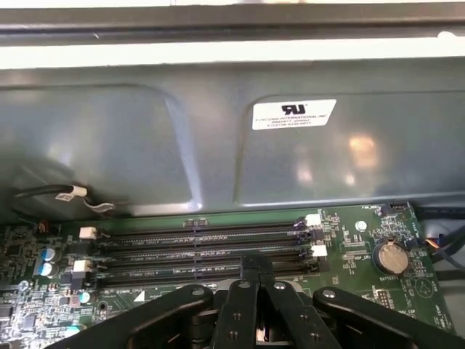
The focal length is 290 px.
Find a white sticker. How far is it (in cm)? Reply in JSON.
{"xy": [304, 113], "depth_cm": 10.8}
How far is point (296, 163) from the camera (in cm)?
14.7
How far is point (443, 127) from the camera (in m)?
0.13
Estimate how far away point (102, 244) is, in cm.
18.7
